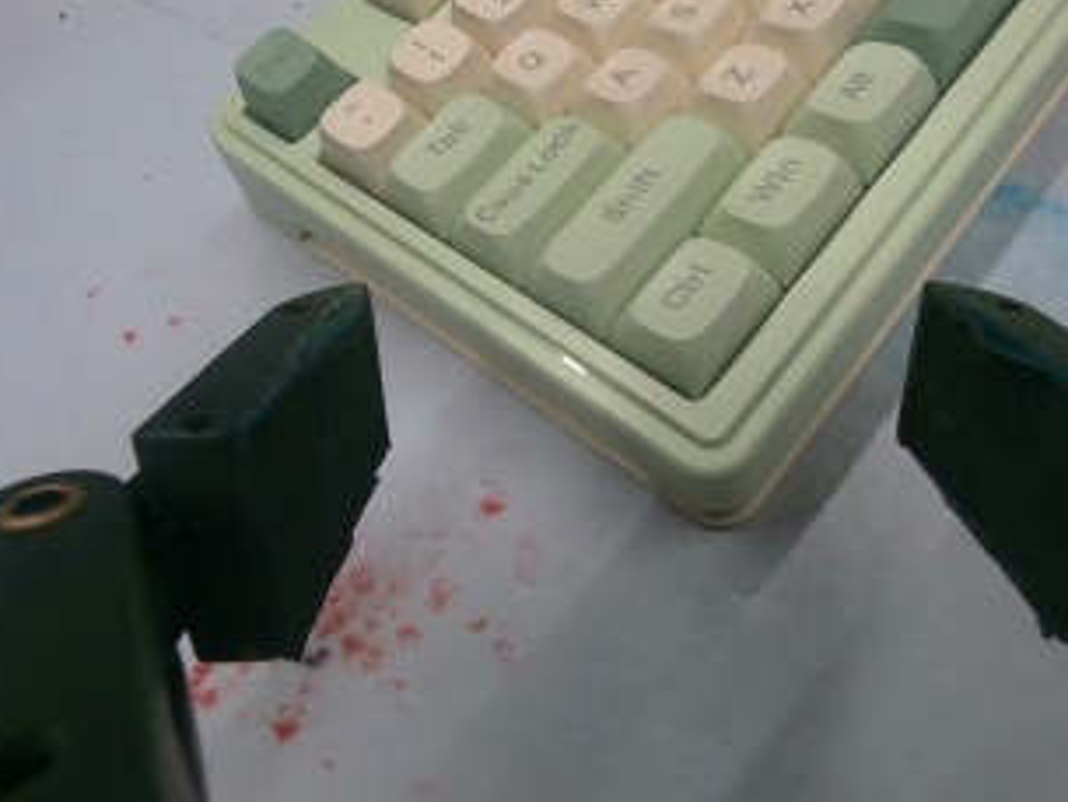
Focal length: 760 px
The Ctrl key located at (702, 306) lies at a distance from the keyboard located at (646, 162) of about 0.031 meters.
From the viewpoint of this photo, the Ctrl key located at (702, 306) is 0.113 meters away.
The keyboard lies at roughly 0.127 meters from the camera.
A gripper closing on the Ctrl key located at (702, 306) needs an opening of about 0.022 meters.
